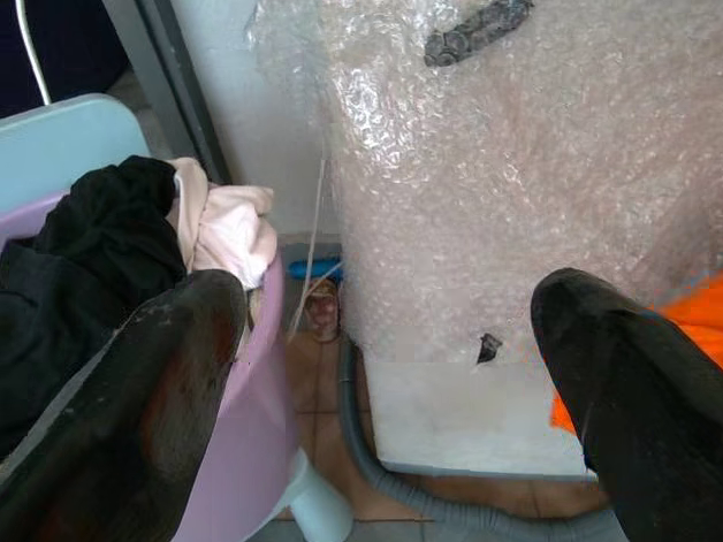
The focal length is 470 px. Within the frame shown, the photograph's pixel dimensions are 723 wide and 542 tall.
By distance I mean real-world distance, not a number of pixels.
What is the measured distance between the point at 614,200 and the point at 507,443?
1.595 ft

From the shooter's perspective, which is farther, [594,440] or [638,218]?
[638,218]

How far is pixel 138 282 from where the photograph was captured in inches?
13.33

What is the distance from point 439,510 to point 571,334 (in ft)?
2.641

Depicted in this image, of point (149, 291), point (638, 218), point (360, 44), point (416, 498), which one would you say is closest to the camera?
point (360, 44)

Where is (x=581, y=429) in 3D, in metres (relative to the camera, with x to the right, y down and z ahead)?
(0.040, 0.029, 0.085)

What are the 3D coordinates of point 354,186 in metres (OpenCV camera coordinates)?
(-0.005, -0.056, 0.316)

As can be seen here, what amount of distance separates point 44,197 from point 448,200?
0.409 metres

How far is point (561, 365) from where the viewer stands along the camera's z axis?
0.091 meters

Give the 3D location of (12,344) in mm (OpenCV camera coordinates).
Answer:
(-250, 53, 334)

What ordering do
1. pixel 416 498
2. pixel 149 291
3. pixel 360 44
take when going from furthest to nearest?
pixel 416 498 → pixel 149 291 → pixel 360 44

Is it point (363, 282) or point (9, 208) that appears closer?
point (363, 282)

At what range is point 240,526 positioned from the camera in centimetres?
49.8

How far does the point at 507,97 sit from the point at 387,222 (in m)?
0.113

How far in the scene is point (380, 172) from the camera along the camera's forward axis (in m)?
0.297

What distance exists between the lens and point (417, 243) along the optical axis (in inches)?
12.88

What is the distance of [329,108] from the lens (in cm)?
28.7

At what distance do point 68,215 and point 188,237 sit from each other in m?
0.106

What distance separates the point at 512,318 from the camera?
351mm

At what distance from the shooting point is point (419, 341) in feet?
1.289

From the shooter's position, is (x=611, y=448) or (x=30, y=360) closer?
(x=611, y=448)

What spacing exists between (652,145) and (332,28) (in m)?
0.185

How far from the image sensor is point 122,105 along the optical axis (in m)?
0.490
